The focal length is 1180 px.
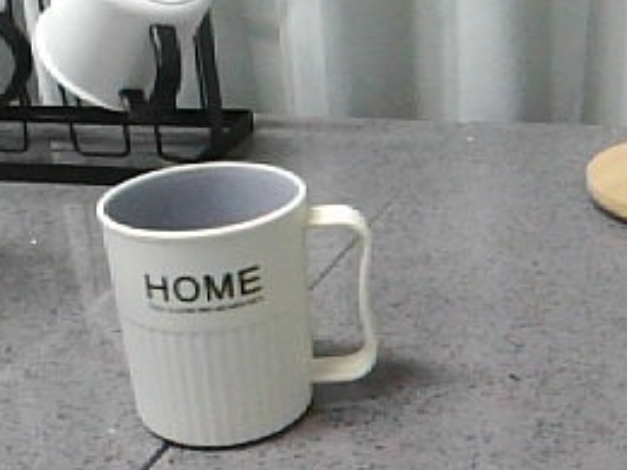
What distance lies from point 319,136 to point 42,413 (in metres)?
0.385

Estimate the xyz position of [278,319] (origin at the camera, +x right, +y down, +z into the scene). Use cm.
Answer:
(-1.4, 3.3, 46.3)

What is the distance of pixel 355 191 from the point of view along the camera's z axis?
739mm

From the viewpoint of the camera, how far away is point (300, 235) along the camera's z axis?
46.4cm

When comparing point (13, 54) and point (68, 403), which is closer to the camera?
point (68, 403)

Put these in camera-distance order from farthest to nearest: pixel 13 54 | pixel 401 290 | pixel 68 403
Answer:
pixel 13 54 → pixel 401 290 → pixel 68 403

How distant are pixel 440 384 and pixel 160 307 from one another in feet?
0.439

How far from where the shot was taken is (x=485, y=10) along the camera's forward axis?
2.743ft

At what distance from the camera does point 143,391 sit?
482 mm

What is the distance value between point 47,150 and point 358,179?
0.241 meters

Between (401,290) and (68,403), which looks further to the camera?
(401,290)

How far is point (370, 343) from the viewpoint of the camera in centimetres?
50.5

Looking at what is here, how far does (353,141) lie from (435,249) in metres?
0.200

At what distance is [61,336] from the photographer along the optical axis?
0.582 meters

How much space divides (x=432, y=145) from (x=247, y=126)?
0.446 feet

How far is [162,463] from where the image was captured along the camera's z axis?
1.541 ft

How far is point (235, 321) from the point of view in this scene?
453 mm

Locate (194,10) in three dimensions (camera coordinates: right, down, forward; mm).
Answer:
(-72, -134, 719)

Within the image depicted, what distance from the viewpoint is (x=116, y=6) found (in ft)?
2.290

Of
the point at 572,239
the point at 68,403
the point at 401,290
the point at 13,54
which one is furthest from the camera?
the point at 13,54

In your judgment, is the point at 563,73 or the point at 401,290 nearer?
the point at 401,290

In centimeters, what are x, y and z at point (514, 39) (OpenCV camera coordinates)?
(14.1, -13.6, 84.1)
